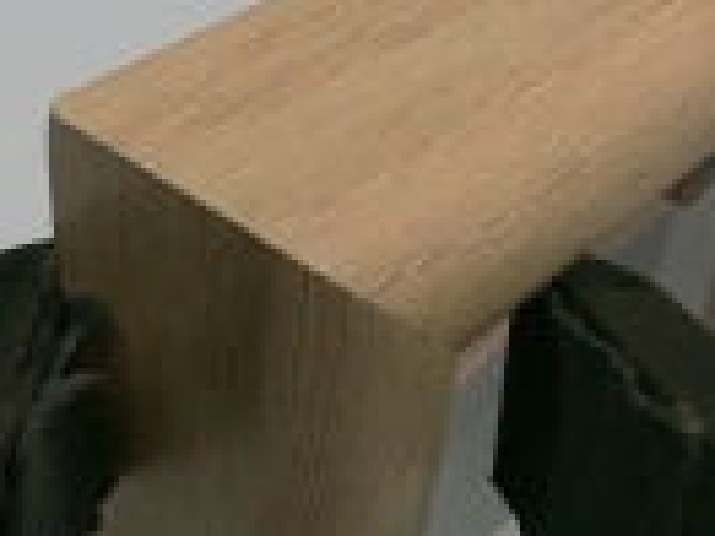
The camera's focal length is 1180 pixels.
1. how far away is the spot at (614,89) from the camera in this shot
9.3 cm
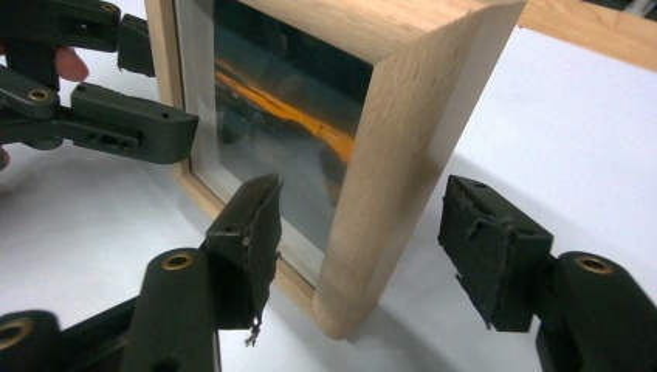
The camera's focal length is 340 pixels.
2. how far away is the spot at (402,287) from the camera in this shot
14.9 cm
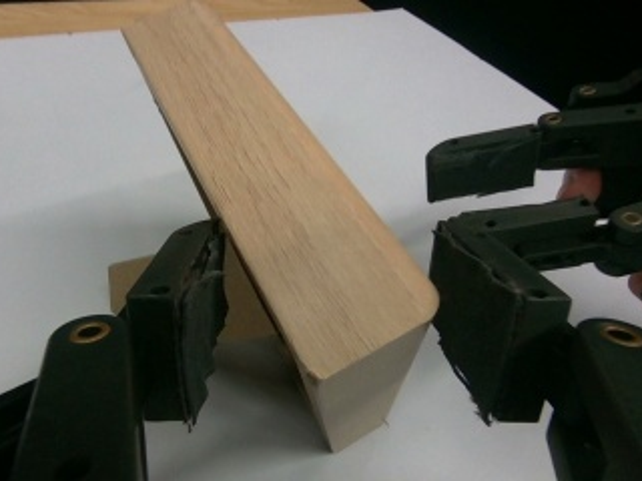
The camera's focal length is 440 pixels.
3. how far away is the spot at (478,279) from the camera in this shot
8.4 cm
